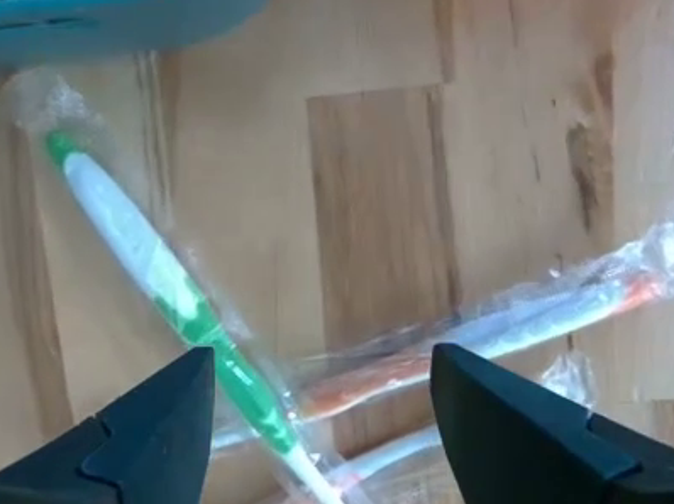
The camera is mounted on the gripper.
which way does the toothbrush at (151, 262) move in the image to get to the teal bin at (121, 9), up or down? up
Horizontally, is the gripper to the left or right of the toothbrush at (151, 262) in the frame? right
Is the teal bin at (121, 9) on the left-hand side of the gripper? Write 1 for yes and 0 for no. 1
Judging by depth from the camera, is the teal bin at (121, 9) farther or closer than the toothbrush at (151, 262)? closer
